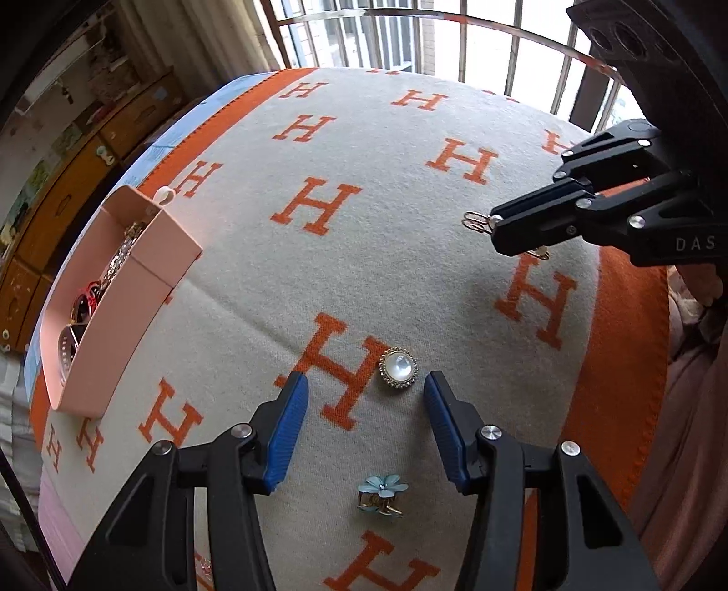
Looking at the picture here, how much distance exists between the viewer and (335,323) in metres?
0.14

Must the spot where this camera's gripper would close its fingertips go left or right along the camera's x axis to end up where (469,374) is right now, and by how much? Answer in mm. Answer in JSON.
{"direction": "right", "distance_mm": 51}

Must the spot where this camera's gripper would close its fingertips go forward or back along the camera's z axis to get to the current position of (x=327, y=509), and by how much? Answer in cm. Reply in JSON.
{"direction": "back", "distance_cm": 2.3}

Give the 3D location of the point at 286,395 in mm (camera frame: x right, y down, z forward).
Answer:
(-29, 33, 100)

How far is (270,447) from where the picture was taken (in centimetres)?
7.2

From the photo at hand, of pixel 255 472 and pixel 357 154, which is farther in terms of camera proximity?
pixel 357 154

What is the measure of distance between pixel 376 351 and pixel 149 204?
184 millimetres

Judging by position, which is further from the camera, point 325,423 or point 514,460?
point 325,423

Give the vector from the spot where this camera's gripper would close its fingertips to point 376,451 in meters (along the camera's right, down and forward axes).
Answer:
(0.007, 0.031, -0.014)

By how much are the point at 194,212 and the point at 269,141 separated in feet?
0.32

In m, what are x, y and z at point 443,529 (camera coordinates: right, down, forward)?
(0.038, 0.104, 0.097)

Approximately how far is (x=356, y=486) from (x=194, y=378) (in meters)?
0.11

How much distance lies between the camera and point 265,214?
0.18m

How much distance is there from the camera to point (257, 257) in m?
0.17

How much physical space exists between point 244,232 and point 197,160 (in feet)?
0.51

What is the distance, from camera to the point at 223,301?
6.18 inches

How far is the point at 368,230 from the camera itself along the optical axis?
0.16 metres

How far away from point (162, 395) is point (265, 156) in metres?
0.21

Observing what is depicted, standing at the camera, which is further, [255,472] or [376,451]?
[376,451]

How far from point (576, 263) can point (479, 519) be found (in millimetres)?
159

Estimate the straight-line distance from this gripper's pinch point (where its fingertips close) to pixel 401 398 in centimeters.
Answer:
2.0

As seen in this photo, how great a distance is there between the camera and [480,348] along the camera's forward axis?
12.8cm

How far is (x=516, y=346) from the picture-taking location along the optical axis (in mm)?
126

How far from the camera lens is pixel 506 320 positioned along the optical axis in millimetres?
131

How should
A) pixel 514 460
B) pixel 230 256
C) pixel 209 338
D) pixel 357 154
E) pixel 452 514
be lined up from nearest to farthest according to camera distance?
pixel 514 460 < pixel 452 514 < pixel 209 338 < pixel 230 256 < pixel 357 154

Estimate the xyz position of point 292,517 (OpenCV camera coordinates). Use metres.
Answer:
(-0.035, 0.103, 0.107)

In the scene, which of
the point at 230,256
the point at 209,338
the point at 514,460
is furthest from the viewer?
the point at 230,256
